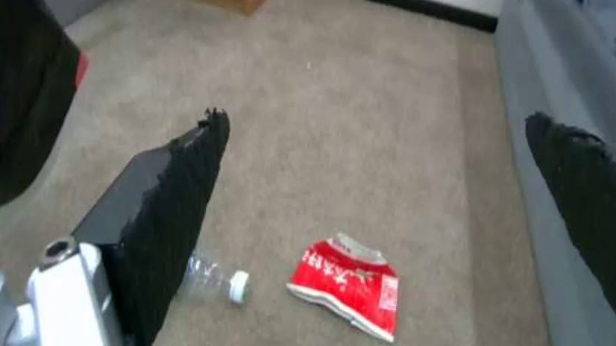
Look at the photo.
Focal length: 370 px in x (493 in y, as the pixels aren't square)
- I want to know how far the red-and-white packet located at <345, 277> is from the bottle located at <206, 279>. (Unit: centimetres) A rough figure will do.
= 21
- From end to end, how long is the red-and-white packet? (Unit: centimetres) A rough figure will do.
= 16
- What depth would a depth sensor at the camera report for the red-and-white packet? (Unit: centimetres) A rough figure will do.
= 56
